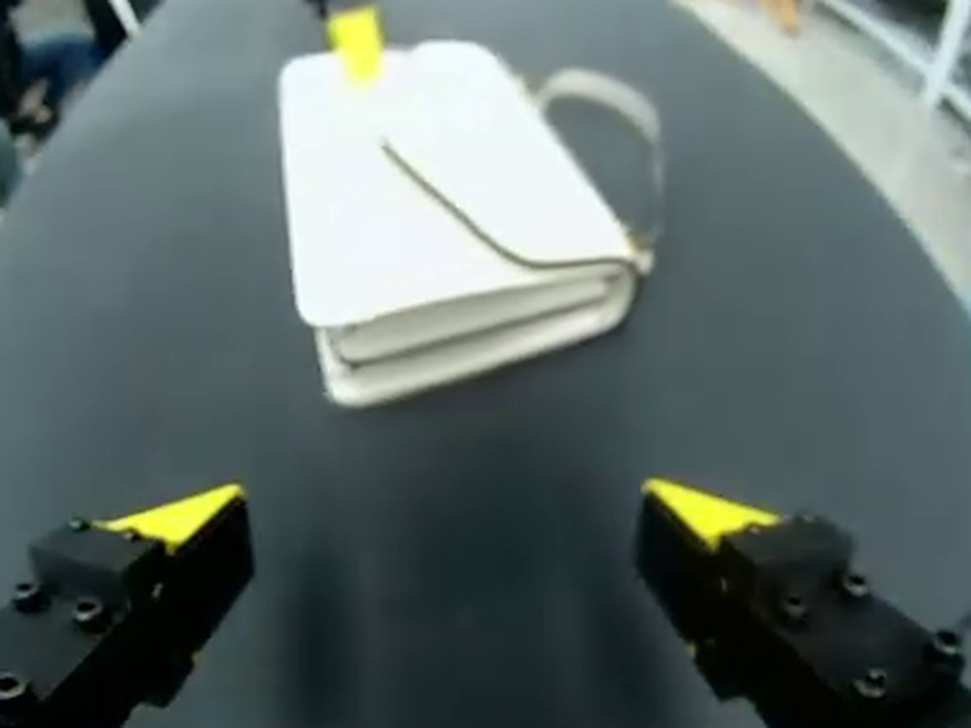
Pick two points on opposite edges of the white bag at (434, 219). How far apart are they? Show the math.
Real size ≈ 13.0 cm
Edge pixels: (290, 235), (604, 202)
Size in the image = √((604 - 290)² + (235 - 202)²) = 316 px
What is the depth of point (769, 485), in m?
0.18
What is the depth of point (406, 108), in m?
0.27
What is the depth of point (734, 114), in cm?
35.9
